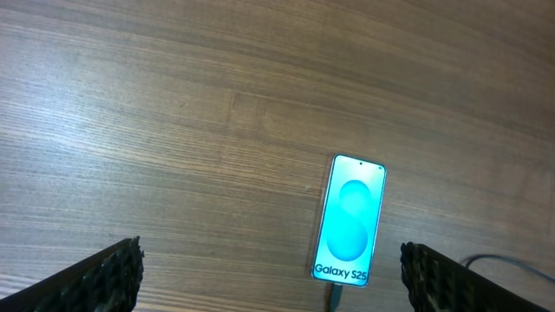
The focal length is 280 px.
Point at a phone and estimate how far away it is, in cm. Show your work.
Position in the image: (349, 221)
Edge pixels: (339, 283), (360, 160)
Size in pixels = √((360 - 339)² + (283 - 160)²) = 125 px
Real size ≈ 14.5 cm
Depth = focal length × real size / size in pixels = 280 × 14.5 / 125 = 32.5 cm
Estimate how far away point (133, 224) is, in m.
0.285
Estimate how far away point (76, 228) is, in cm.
27.3
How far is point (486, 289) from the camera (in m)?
0.065
